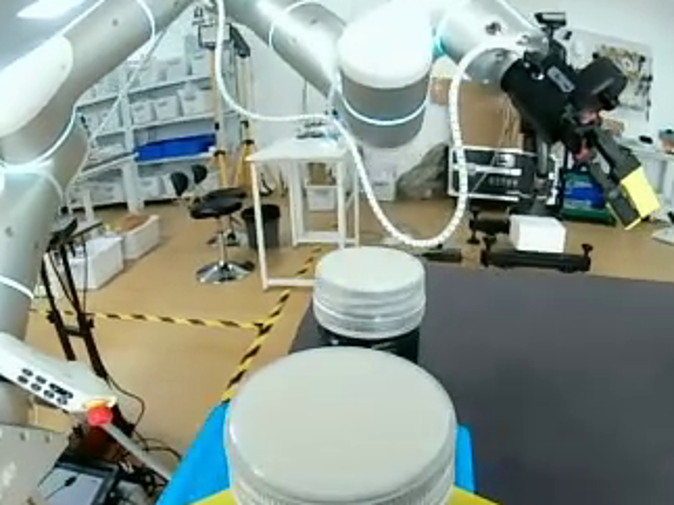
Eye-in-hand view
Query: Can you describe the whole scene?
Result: Two containers with white lids are close to the camera, next to a dark grey work surface, and a large grey and white robot arm with a cable looped along it stretches across the top. Behind them is a room with a tan floor marked with black and yellow striped tape, a white table, a black stool and shelves full of bins. A gripper with a yellow tip is on the right.
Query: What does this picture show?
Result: A robot arm reaches across a workshop or lab, with two white-lidded containers close to the camera beside a dark tabletop.
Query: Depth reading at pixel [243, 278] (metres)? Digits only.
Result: 2.51
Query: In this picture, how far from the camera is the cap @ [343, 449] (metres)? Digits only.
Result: 0.07
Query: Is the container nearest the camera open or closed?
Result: Closed, with its lid on.
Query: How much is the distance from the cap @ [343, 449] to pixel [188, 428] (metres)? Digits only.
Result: 1.51
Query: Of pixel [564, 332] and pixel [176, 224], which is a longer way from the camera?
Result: pixel [176, 224]
